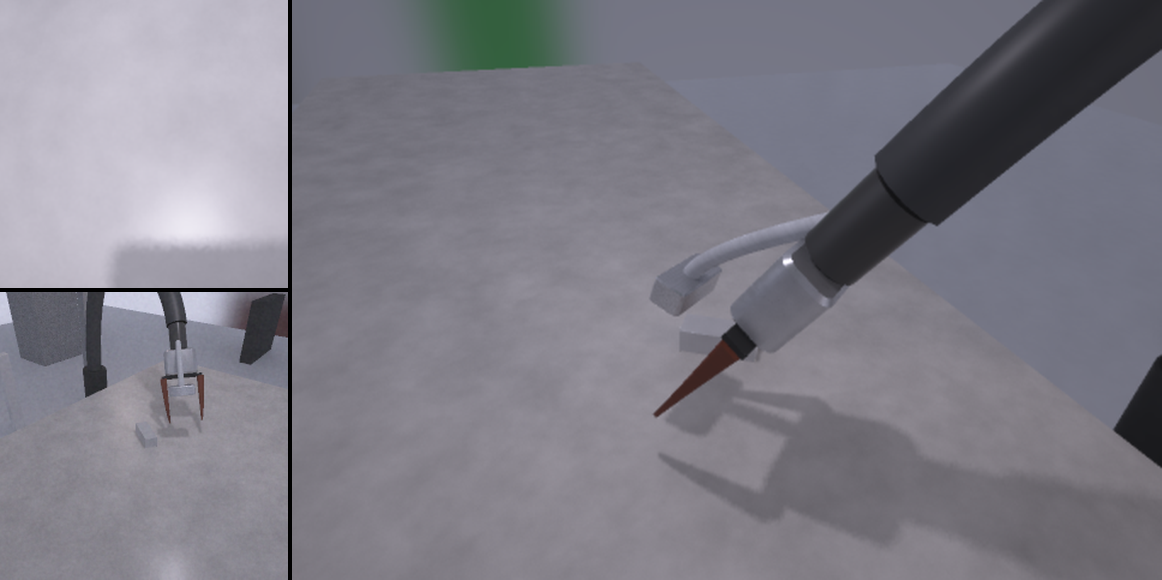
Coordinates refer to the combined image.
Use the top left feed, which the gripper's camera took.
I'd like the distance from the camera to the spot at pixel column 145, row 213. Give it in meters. Roughly 0.116 m
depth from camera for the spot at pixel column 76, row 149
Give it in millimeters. Roughly 128 mm
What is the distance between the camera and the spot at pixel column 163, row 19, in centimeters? Roughly 13.9 cm
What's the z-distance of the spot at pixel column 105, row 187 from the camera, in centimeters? Roughly 12.2 cm
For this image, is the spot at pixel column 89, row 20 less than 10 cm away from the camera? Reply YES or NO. NO
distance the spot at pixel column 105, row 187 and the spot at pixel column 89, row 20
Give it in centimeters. Roughly 7.1 cm
